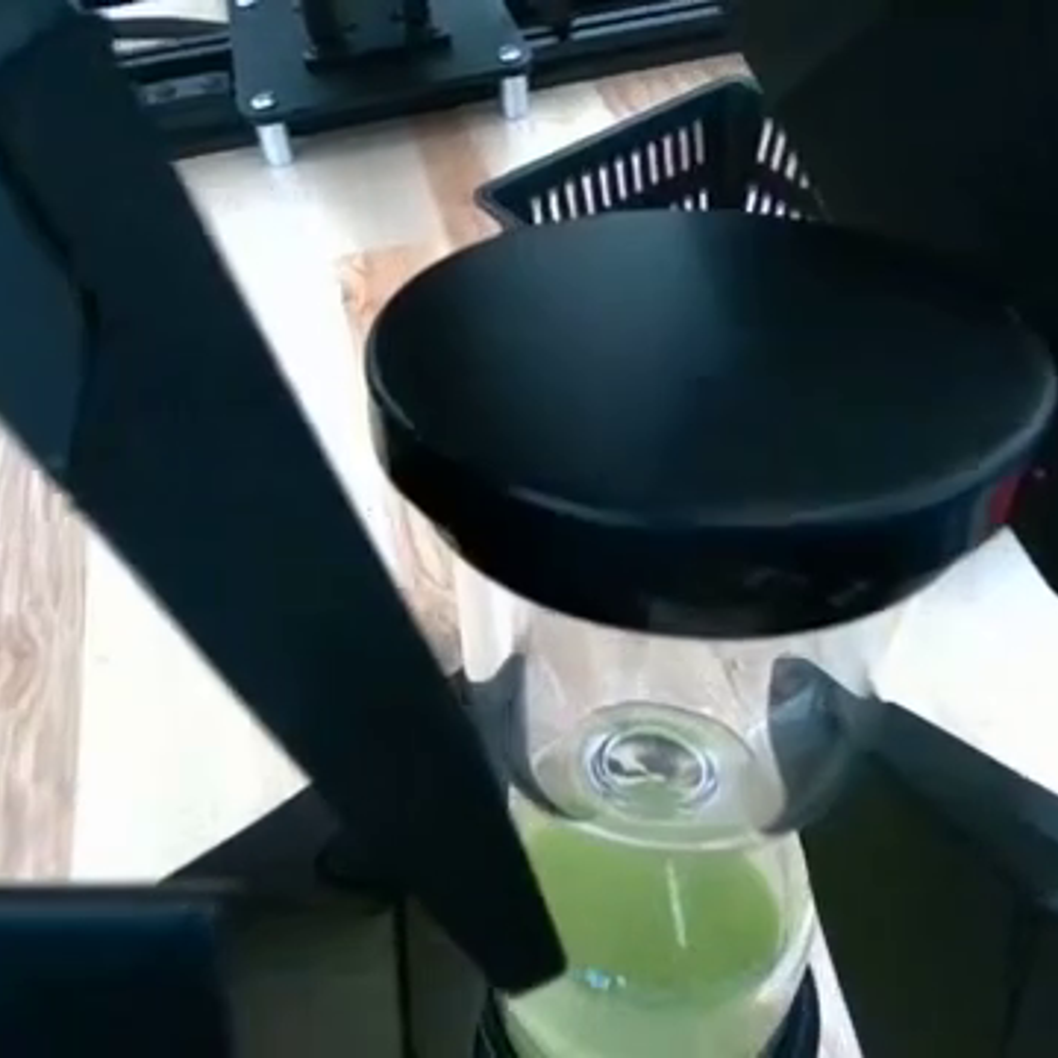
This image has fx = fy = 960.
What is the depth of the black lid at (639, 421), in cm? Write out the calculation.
Real size ≈ 3.9 cm
Edges: (374, 409), (1032, 440)
Apparent size = √((1032 - 374)² + (440 - 409)²) = 659 px
Distance from the camera = focal length × real size / apparent size = 960 × 3.9 / 659 = 5.7 cm
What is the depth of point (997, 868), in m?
0.062
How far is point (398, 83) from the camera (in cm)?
40.6
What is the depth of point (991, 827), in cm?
6.7
